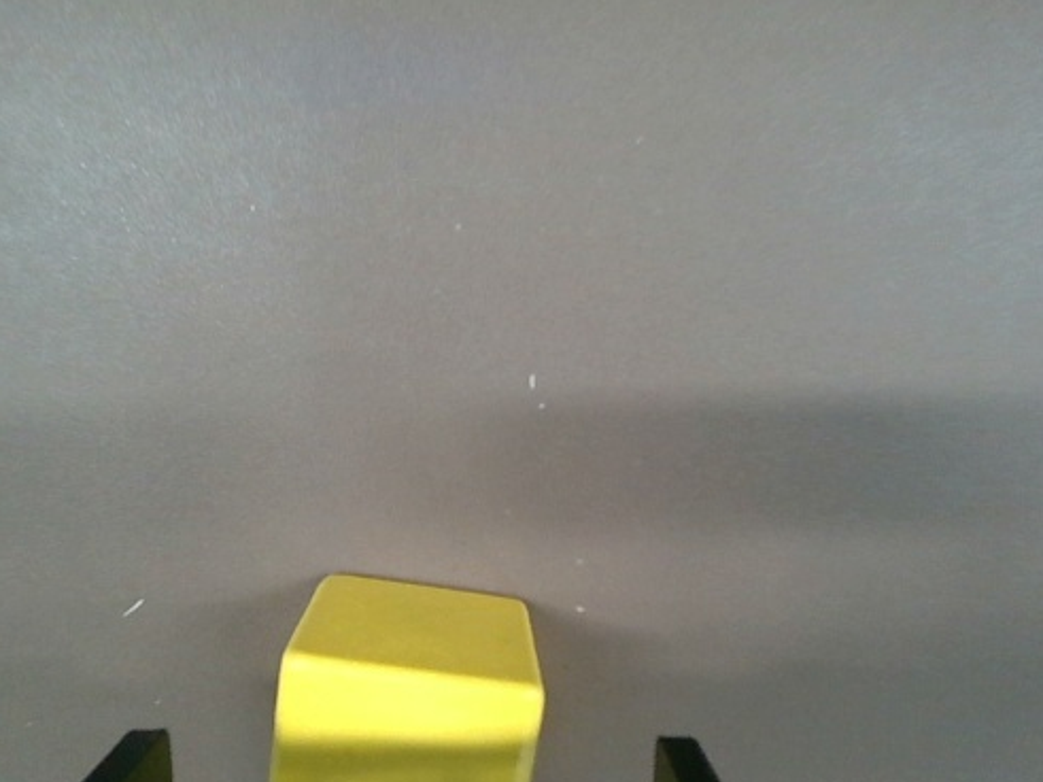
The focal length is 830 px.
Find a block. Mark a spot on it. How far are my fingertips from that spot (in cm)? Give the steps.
Where the fingertips would meet: at (420, 757), depth ~ 16.4 cm
Block: at (406, 744), depth ~ 15.6 cm
Forward = object depth - fingertip depth = 15.6 - 16.4 = -0.8 cm
Right of the fingertips ~ -0.2 cm
Down from the fingertips ~ -0.5 cm
Distance = sqrt(forward**2 + right**2 + down**2) = sqrt((-0.8)**2 + (-0.2)**2 + (-0.5)**2) = 1.0 cm
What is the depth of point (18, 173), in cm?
18.3
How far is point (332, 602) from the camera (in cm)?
18.2
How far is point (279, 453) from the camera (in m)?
0.194
